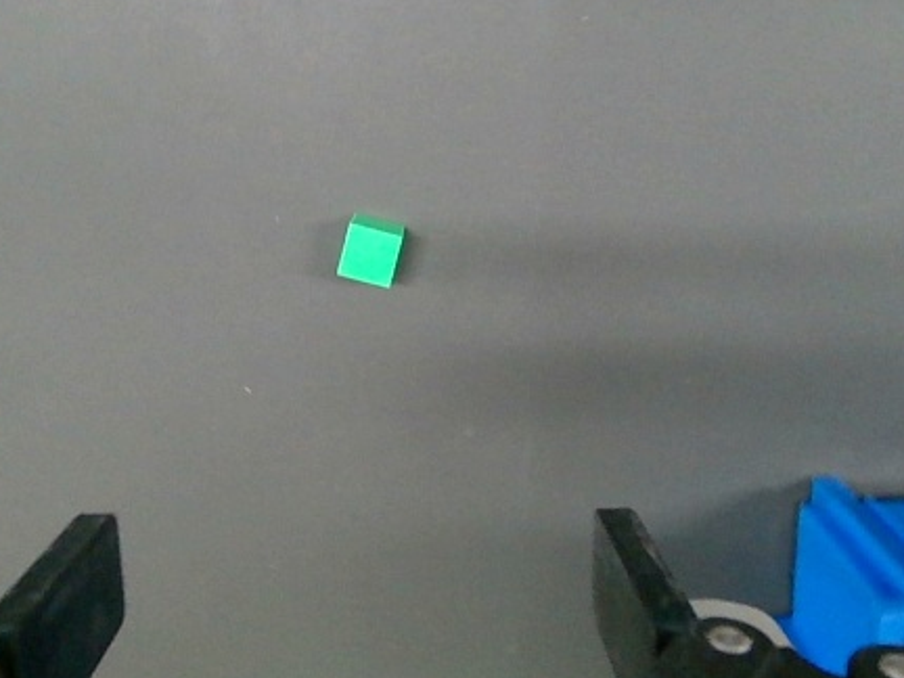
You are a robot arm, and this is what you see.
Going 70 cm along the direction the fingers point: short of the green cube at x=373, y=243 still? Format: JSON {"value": false}
